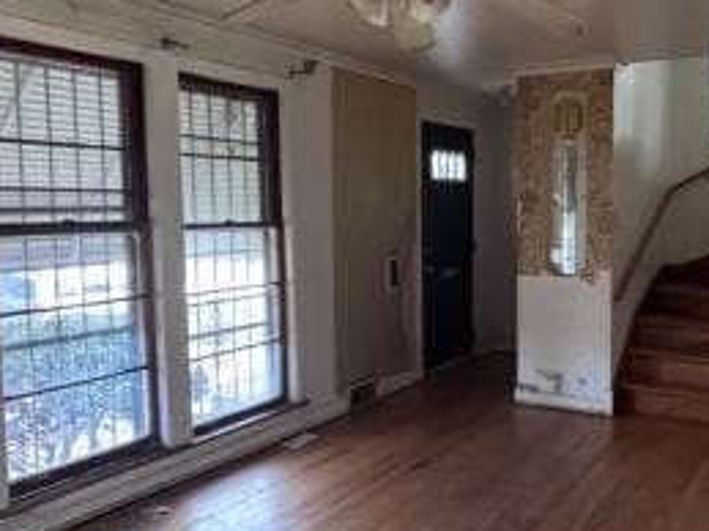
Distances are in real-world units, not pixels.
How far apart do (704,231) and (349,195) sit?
329 cm

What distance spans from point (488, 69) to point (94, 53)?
105 inches

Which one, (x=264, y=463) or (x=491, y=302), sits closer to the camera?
(x=264, y=463)

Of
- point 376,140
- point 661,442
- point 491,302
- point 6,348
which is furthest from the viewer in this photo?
point 491,302

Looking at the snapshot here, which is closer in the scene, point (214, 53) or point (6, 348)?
point (6, 348)

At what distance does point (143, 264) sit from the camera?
4.07 metres

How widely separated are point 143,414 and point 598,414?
2.75 m

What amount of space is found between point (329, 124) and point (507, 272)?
9.41 feet

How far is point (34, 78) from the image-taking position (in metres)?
3.63

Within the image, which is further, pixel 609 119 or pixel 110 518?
pixel 609 119

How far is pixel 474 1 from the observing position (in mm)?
3428

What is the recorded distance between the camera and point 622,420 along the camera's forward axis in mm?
4749

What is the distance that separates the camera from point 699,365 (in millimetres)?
4777

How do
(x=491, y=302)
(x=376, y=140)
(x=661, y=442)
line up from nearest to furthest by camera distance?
(x=661, y=442) → (x=376, y=140) → (x=491, y=302)

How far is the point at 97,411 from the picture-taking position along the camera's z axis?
395 centimetres

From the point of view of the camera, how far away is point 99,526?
369cm

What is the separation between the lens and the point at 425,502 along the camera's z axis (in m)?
3.64

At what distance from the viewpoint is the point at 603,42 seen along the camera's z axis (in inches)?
166

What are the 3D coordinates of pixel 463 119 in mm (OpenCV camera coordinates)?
(971, -1254, 6478)

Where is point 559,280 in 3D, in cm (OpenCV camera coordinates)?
(142, 10, 508)

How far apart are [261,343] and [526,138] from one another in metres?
2.20

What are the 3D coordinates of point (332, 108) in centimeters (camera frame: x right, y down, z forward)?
(-10, -101, 502)

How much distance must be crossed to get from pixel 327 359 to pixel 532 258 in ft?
5.08
